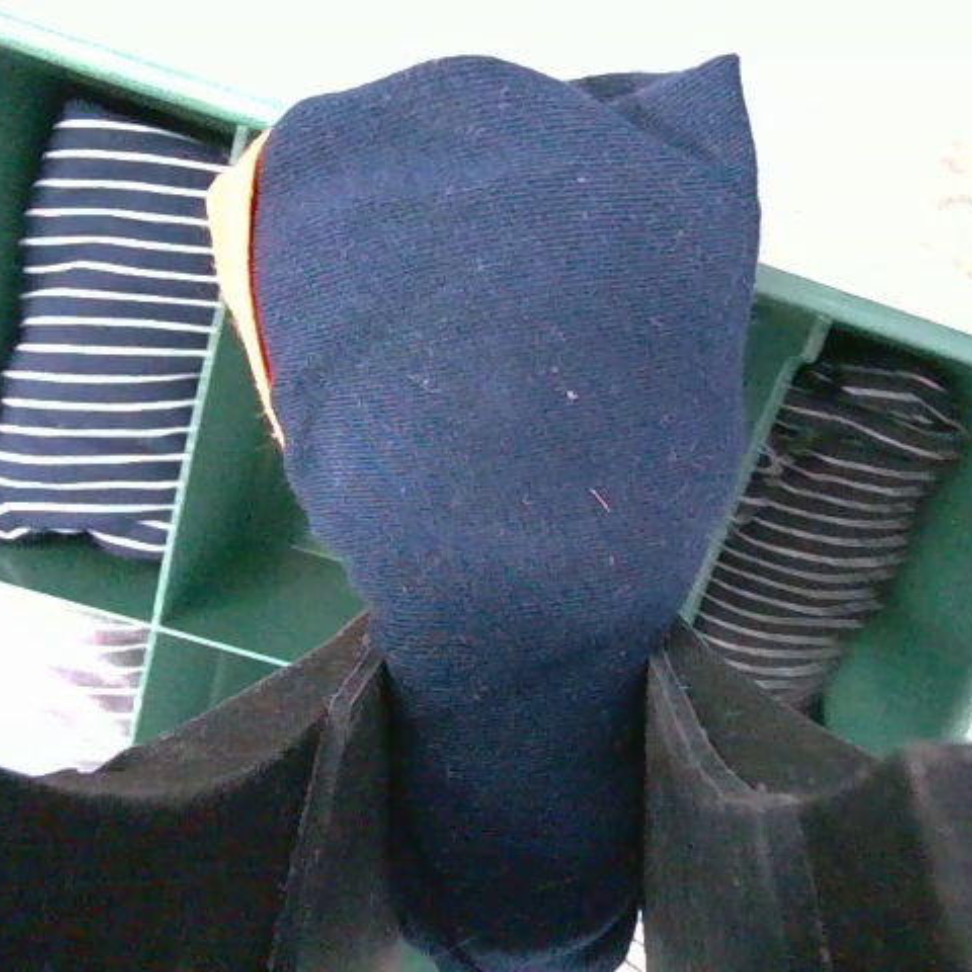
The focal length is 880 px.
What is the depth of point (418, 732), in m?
0.101
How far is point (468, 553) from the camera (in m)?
0.092
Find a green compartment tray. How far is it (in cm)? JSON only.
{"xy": [246, 598], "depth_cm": 22.9}
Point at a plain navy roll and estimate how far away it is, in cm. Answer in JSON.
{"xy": [507, 213], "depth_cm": 9.2}
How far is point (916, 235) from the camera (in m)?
0.248
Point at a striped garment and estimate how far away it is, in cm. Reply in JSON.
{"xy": [90, 414], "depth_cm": 20.2}
